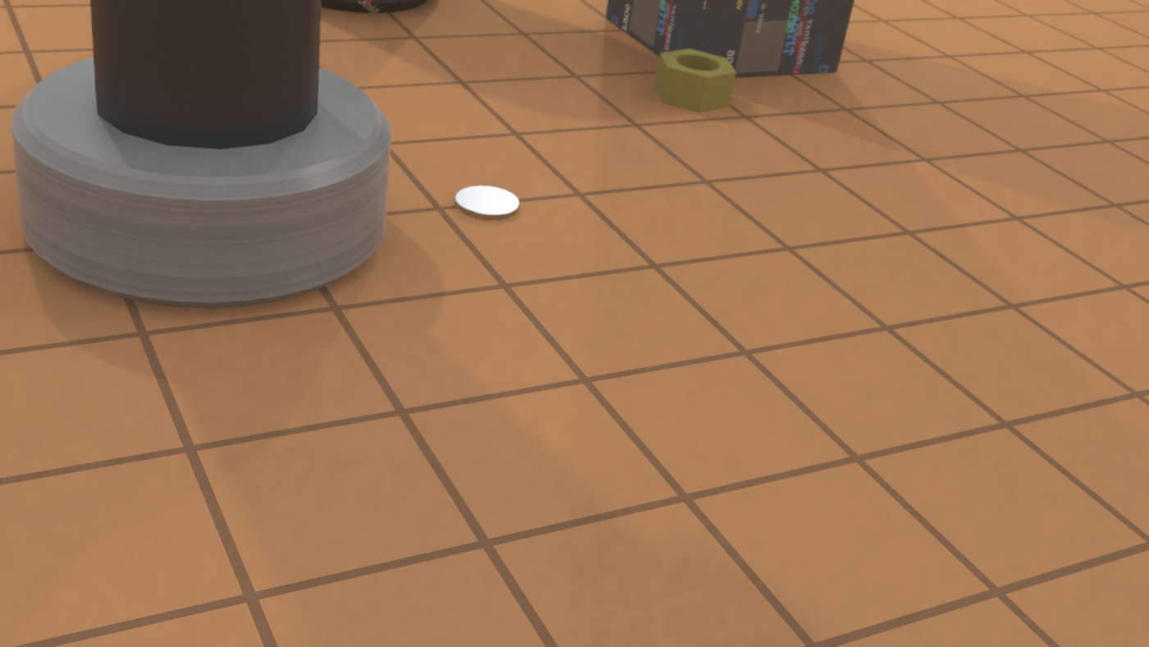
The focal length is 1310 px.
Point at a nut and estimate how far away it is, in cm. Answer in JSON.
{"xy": [694, 80], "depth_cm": 46.9}
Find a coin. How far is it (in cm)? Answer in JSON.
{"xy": [487, 203], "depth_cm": 38.2}
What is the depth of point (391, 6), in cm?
51.9
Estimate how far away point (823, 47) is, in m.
0.523
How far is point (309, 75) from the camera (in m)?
0.325
